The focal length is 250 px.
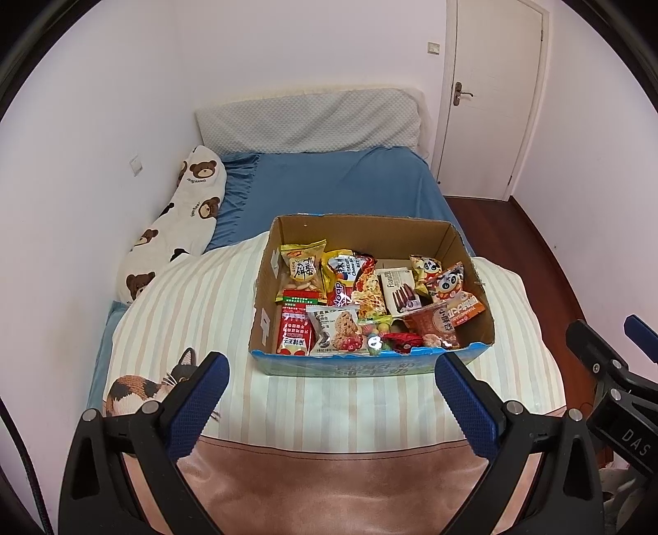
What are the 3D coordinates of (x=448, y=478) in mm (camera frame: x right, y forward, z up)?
(181, 268, -312)

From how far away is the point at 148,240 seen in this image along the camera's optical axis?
945 millimetres

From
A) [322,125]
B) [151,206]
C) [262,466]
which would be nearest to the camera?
[262,466]

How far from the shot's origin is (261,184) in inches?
53.30

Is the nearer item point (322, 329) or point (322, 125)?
point (322, 329)

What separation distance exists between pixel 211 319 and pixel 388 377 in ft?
1.068

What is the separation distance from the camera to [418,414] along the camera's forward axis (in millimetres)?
334

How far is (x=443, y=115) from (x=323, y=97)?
0.973m

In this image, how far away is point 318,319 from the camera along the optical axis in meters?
0.367

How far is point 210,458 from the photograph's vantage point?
0.938 ft

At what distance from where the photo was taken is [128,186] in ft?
2.755

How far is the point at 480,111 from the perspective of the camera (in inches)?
57.98

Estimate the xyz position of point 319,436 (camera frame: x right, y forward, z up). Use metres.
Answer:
(-0.020, 0.320, -0.235)

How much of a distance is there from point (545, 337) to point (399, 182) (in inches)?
56.02

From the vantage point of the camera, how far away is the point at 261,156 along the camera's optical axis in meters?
1.593

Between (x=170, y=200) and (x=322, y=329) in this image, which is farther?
(x=170, y=200)

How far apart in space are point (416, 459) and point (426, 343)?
0.618 feet

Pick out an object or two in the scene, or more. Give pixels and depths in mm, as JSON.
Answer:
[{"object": "striped quilt", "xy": [198, 309], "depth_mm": 429}]
